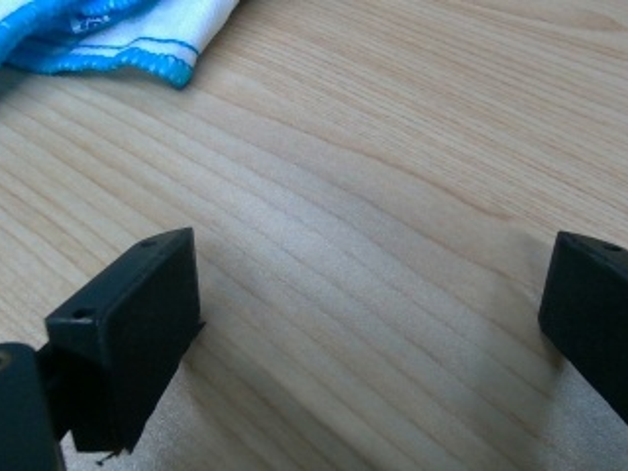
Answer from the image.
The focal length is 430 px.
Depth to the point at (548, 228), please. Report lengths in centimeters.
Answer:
10.9 cm.
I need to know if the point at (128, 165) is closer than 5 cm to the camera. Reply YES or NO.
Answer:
NO.
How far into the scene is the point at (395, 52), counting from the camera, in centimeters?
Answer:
14.1 cm.
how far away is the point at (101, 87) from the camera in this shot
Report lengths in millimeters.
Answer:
138 mm.
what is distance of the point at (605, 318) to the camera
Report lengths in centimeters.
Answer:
6.8 cm.
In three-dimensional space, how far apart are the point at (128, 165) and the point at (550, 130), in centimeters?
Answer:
12.4 cm.
